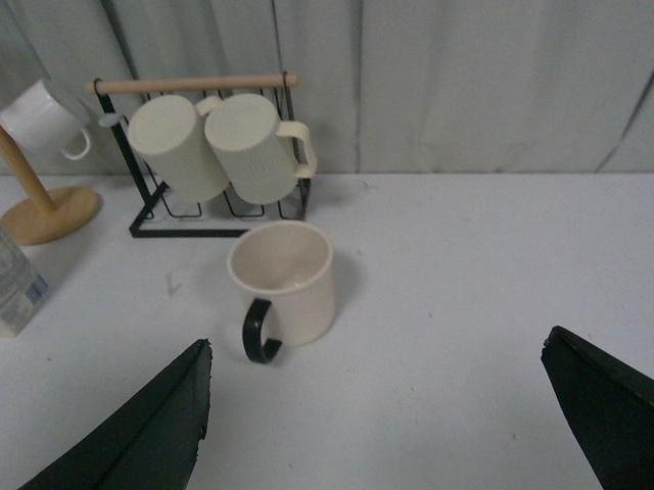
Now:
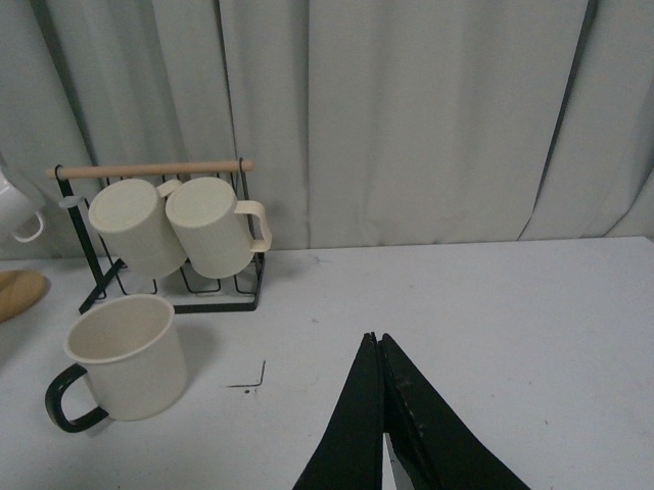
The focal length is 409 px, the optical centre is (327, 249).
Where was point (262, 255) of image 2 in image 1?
[307, 180]
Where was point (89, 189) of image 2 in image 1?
[130, 105]
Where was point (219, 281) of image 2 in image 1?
[262, 206]
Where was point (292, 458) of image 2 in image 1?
[329, 391]
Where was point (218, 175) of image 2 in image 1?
[261, 90]
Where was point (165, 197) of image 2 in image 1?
[204, 117]
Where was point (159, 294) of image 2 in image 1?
[204, 217]
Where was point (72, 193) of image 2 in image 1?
[113, 109]
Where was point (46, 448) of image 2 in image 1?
[103, 359]
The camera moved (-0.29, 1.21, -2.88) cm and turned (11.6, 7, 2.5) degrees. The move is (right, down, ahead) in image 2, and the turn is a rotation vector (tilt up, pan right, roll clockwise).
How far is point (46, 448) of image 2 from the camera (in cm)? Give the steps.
In image 1: (103, 359)
Lens distortion: small
Corrected for the turn = (103, 359) rotated by (-11.6, -7, -2.5) degrees = (17, 481)
Parallax in y = 481 - 448 = 33 px
Pixels from centre = 481 - 249 = 232 px
Depth = (focal length · move down - pixels from centre · move ahead) / parallax = (409 · 1.21 - 232 · (-2.88)) / 33 = (494.89 - (-668.16)) / 33 = 1163.05 / 33 = 35.2 cm
